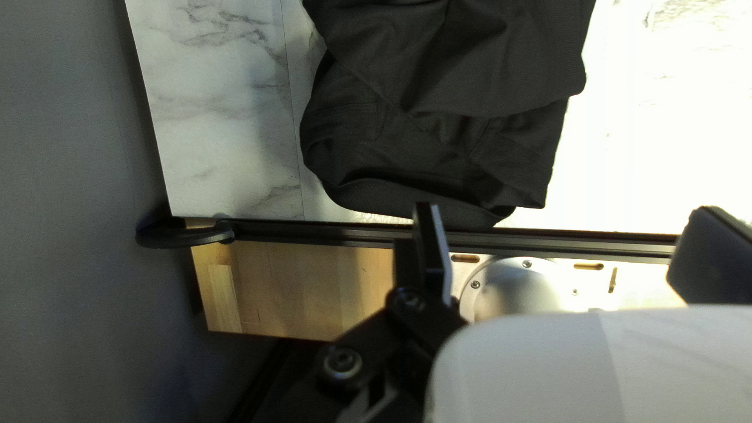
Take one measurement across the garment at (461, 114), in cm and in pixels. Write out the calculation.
True size ≈ 21.4 cm
Edges: (304, 114), (563, 114)
Apparent size = 563 - 304 = 259 px
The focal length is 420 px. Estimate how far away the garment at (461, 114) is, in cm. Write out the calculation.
Depth = focal length * true size / apparent size = 420 * 21.4 / 259 = 34.7 cm
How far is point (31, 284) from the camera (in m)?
0.36
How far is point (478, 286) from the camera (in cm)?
43.0
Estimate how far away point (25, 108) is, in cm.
34.7
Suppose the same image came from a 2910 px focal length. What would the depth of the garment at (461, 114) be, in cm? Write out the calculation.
Depth = focal length * true size / apparent size = 2910 * 21.4 / 259 = 240.4 cm
